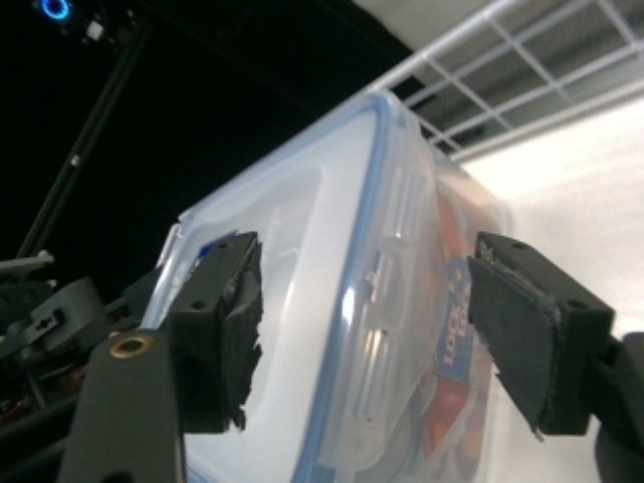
the surface at column 496, row 149 depth	17.9cm
the surface at column 149, row 37 depth	122.1cm
the surface at column 17, row 113 depth	103.1cm
the surface at column 451, row 339 depth	12.5cm
